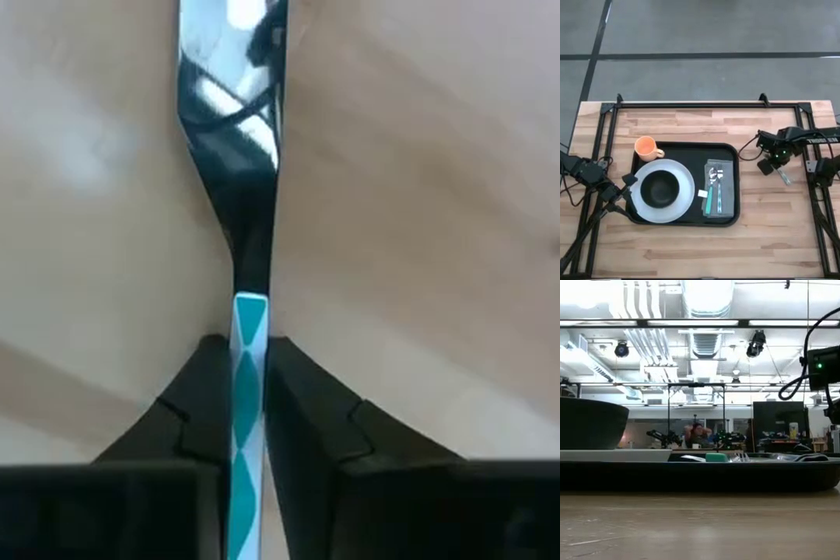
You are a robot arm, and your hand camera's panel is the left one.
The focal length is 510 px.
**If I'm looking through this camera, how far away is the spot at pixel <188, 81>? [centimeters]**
8.5 centimeters

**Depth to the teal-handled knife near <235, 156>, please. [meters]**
0.090 meters

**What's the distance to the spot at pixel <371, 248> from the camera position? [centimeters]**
10.6 centimeters

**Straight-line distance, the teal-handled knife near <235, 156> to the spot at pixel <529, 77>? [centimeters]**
5.5 centimeters

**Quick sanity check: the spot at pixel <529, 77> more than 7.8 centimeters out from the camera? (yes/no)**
yes

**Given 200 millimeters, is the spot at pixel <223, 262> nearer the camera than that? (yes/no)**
yes

